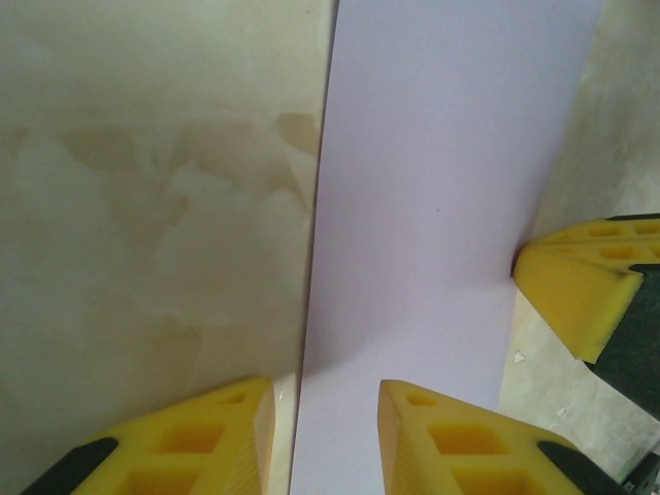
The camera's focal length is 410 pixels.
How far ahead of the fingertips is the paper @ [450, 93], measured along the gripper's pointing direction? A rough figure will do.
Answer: 0.04 m
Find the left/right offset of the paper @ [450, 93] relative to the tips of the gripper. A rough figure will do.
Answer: 0.03 m to the right
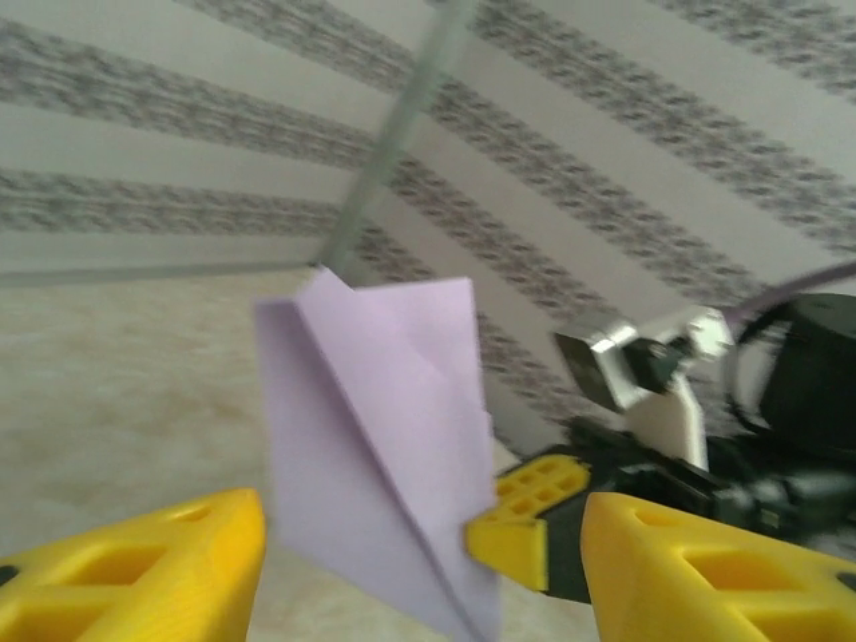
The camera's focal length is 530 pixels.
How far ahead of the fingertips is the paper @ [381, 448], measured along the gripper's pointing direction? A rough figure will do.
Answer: 0.10 m
